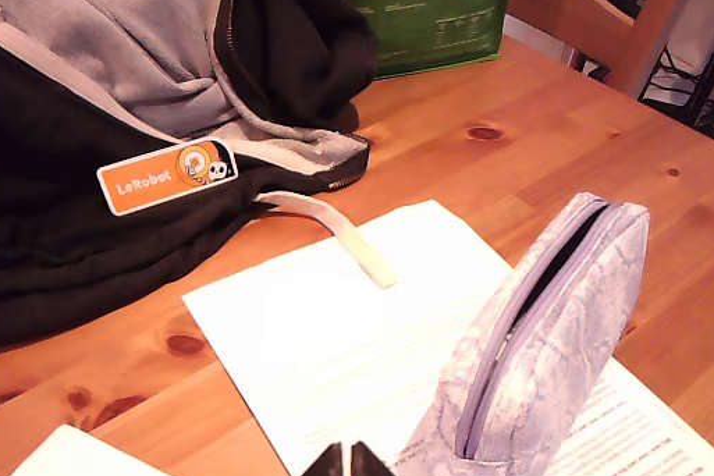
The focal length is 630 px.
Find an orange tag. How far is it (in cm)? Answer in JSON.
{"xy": [166, 174], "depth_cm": 46.6}
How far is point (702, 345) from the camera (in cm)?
39.6
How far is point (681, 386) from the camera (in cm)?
37.5
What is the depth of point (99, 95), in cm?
43.8
